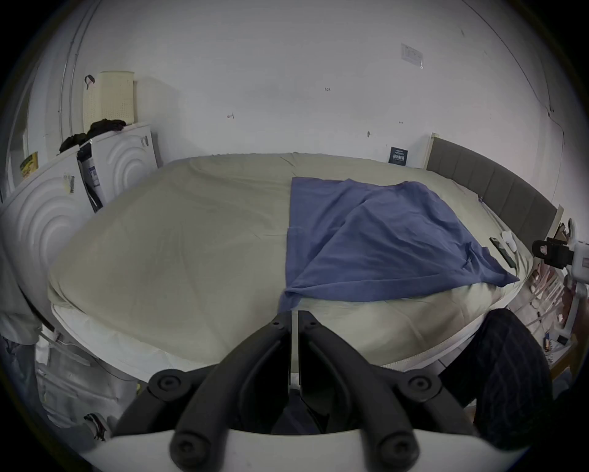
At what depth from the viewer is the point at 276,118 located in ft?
3.222

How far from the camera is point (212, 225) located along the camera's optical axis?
0.371 meters

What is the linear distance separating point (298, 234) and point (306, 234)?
1.7 cm

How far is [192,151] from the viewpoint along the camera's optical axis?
1051 mm

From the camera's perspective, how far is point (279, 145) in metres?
1.102

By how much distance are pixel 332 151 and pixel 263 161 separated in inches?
23.18

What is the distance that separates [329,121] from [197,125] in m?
0.921

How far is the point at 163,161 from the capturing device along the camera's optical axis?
41.59 inches

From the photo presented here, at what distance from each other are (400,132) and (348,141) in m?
0.464

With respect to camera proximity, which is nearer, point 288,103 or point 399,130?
point 288,103

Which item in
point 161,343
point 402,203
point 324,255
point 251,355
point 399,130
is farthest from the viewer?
point 399,130

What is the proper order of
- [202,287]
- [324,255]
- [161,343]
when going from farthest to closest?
1. [324,255]
2. [202,287]
3. [161,343]

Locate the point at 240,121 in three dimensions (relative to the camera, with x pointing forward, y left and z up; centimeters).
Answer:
(97.3, 36.6, 77.8)

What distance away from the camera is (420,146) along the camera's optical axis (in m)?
1.101

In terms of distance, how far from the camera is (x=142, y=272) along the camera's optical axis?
0.247 metres

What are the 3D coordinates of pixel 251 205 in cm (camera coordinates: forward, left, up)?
(44.1, 11.4, 8.1)

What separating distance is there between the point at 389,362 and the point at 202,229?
422 mm

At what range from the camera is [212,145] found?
104.9cm

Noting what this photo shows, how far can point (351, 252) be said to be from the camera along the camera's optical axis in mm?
308

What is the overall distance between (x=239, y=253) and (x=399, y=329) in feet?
0.952

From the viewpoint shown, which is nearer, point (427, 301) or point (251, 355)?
point (251, 355)

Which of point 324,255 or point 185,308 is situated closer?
point 185,308

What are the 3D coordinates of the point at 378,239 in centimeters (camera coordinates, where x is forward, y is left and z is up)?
(33.7, -17.4, -0.6)
